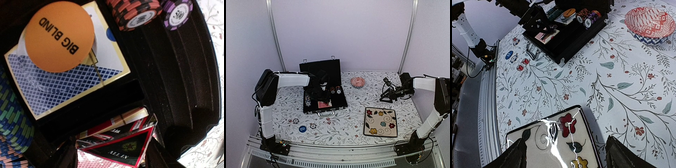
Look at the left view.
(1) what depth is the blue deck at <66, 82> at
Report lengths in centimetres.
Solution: Depth: 8.3 centimetres.
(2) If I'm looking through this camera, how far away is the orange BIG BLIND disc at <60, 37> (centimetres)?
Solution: Maybe 6.7 centimetres.
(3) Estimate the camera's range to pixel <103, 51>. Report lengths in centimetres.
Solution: It's roughly 8.6 centimetres from the lens.
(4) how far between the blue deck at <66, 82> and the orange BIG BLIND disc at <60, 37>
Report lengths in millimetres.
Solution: Somewhere around 32 millimetres.
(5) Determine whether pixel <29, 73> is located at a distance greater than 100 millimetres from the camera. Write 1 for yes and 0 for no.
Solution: 0
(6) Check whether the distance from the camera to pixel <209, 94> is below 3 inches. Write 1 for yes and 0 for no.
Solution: 0
